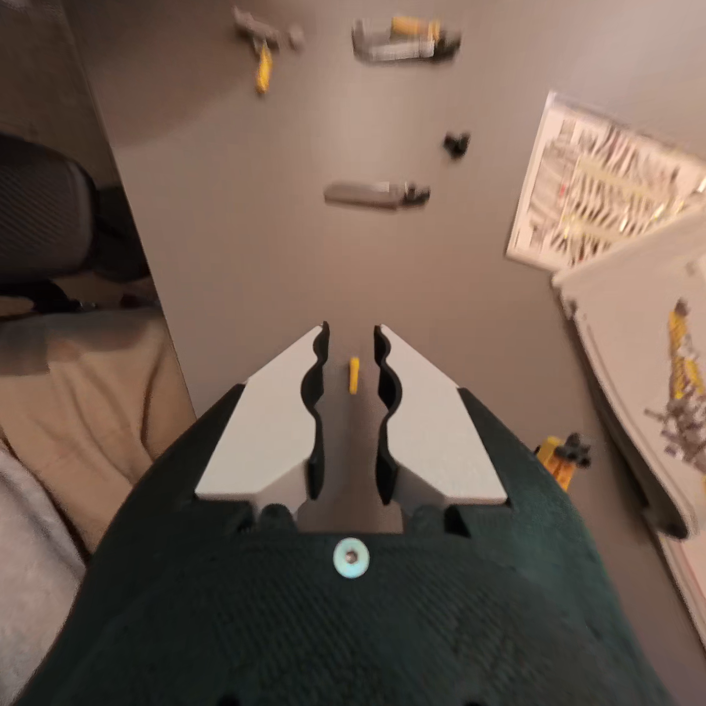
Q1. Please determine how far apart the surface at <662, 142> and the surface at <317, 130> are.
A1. 23 centimeters

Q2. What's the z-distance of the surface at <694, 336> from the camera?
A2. 21 centimeters

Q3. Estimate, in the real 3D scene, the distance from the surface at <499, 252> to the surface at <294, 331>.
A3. 14 centimeters

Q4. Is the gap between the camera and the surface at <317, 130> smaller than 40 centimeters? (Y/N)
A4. Y

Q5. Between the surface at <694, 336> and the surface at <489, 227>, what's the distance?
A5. 16 centimeters

